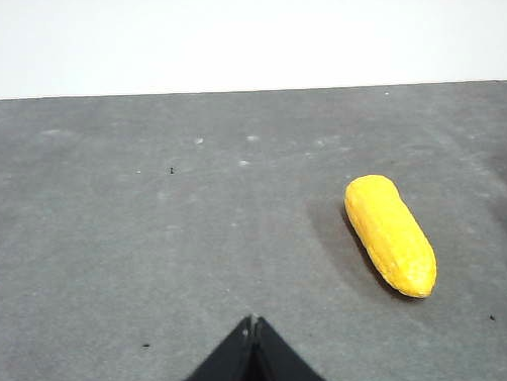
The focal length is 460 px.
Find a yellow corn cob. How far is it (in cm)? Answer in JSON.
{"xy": [392, 236], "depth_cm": 31.2}
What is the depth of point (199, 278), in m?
0.325
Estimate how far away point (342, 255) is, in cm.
35.0
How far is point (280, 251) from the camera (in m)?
0.353
